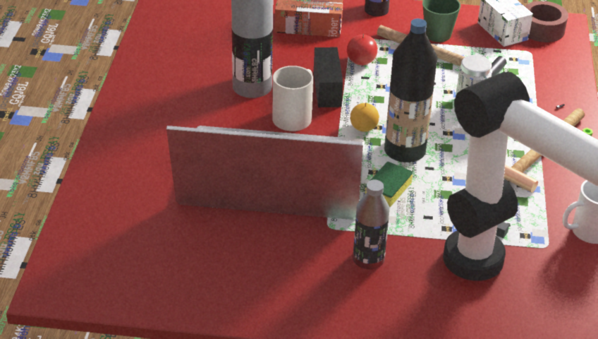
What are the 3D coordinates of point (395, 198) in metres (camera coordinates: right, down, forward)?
(0.191, 0.058, 2.277)

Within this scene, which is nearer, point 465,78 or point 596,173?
point 596,173

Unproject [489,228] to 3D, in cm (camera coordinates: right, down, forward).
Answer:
(33.8, 10.5, 205.0)

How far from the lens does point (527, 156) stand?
2.36 metres

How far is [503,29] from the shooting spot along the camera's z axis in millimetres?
2694

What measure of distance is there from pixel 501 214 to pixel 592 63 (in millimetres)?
777

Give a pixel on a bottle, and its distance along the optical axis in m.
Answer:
[371,227], 2.070 m

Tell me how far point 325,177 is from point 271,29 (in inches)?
17.84

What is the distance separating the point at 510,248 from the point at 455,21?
2.330 ft

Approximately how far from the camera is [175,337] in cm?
202.0

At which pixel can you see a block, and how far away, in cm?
(502, 229), 219.8 cm

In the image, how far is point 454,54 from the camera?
8.655ft

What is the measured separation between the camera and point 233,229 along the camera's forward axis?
2.21 meters

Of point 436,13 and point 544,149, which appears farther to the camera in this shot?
point 436,13

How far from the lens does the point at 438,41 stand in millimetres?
2721

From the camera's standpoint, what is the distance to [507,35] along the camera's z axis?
8.850 ft

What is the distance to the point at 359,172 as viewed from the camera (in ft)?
6.96

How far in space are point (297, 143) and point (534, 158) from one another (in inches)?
22.28

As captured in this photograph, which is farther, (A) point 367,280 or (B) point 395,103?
(B) point 395,103
